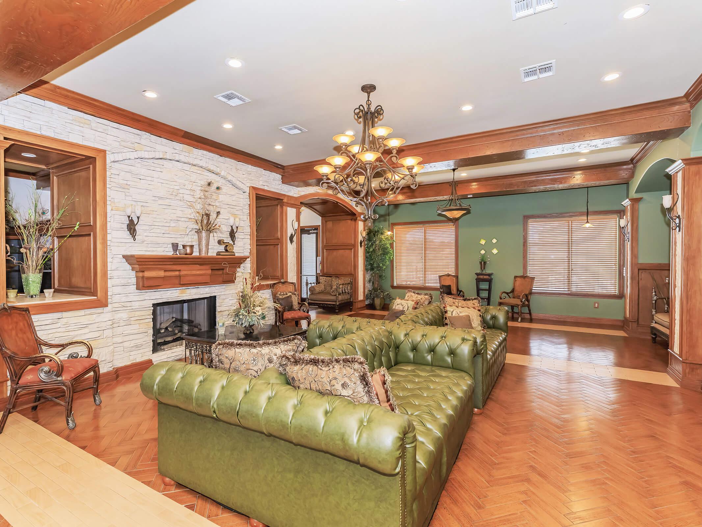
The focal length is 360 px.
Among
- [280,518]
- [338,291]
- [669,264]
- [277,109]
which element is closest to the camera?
[280,518]

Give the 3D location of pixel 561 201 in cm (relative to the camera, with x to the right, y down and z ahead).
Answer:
(479, -140, 814)

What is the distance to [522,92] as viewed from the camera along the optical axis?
145 inches

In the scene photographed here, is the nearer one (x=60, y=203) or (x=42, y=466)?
(x=42, y=466)

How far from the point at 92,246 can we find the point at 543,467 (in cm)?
494

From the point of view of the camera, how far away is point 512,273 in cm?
871

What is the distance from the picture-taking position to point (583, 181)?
276 inches

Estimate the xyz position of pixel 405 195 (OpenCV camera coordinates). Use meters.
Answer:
(1.33, -1.67, 8.77)

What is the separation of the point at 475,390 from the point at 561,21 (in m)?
3.06

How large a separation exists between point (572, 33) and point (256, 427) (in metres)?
3.49

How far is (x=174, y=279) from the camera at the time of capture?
4.83 metres

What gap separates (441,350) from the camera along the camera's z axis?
329 centimetres

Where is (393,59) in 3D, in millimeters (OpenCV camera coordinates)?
(366, -1755, 3082)

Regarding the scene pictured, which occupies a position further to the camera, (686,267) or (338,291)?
(338,291)

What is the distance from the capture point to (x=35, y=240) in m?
4.01

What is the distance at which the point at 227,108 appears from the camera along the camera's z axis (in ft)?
13.5

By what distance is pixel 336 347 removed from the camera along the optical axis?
277 cm

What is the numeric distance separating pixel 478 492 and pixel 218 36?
3.71 meters

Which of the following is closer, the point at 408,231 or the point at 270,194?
the point at 270,194

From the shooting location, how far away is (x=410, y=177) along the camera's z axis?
12.7 ft

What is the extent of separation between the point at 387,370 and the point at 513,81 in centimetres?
300

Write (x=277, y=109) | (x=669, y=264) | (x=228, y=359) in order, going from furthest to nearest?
(x=669, y=264)
(x=277, y=109)
(x=228, y=359)

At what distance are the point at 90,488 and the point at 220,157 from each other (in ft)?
14.9
